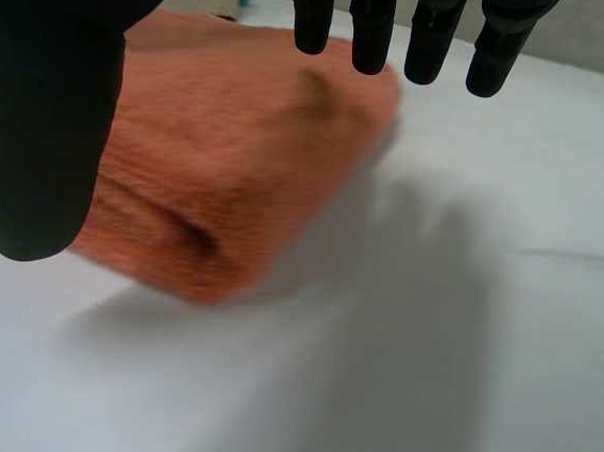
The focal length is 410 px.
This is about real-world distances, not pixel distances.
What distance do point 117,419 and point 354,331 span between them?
7.5 cm

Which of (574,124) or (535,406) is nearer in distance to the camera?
(535,406)

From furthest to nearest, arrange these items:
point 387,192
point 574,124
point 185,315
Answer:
point 574,124
point 387,192
point 185,315

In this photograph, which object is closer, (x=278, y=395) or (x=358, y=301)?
(x=278, y=395)

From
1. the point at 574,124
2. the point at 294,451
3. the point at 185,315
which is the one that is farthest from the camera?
the point at 574,124

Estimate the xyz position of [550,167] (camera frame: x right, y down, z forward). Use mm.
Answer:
(153, -36, 255)

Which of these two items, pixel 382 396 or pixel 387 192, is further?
pixel 387 192

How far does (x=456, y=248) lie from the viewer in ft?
0.586

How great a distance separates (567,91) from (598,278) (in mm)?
334

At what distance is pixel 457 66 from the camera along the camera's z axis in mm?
446

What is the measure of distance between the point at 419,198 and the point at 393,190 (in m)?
0.014

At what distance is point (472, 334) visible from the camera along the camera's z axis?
0.141 metres

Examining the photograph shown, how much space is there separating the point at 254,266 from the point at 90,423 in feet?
0.231

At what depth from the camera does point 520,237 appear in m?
0.190

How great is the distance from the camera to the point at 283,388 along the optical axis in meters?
0.120

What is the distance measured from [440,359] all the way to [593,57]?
0.603m

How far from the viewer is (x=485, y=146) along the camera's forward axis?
0.269 meters

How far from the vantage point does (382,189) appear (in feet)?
0.697

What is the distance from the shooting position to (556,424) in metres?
0.117

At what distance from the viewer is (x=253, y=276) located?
15.2 cm

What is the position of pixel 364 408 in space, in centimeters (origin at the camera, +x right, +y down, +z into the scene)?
(1.7, 5.1, 11.7)

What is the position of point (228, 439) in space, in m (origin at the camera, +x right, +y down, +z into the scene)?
(-0.019, 0.056, 0.107)

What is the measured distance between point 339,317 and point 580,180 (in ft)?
0.637
